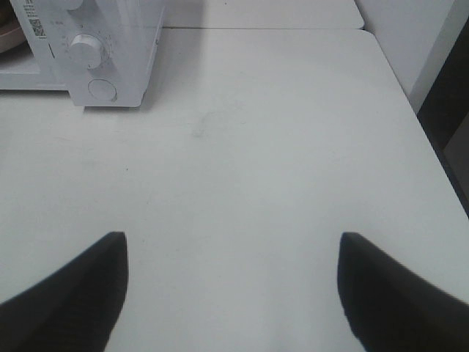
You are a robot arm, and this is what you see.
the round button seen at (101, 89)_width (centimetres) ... 4
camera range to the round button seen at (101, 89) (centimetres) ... 49
